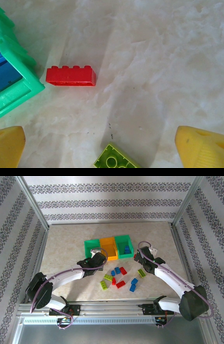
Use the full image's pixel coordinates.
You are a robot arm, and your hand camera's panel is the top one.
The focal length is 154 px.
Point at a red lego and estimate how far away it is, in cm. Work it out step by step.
Location: (71, 76)
Opposite edges: (46, 76), (96, 76)
Size in the image = 96 - 46 = 50 px
True size ~ 6.9 cm
Distance = focal length * true size / size in the image = 154 * 6.9 / 50 = 21.3 cm
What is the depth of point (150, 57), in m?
0.227
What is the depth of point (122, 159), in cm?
18.5
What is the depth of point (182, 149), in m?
0.088
